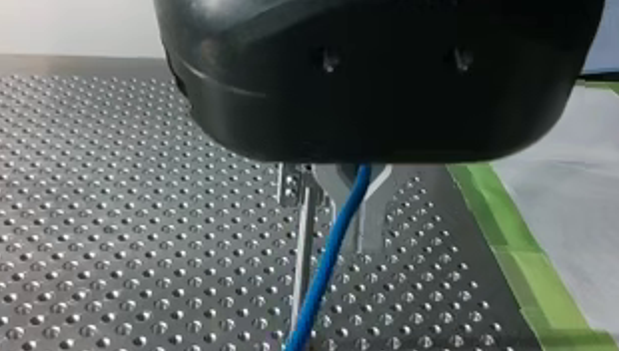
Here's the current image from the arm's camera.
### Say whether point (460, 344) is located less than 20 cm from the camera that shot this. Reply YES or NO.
NO

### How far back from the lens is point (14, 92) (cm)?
Approximately 61 cm.

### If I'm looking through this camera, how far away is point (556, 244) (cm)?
I'd say 47 cm.

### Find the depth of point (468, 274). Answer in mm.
Roughly 427 mm.

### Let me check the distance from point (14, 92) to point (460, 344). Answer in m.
Straight line: 0.49 m.

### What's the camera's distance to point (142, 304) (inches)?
It's about 15 in away.

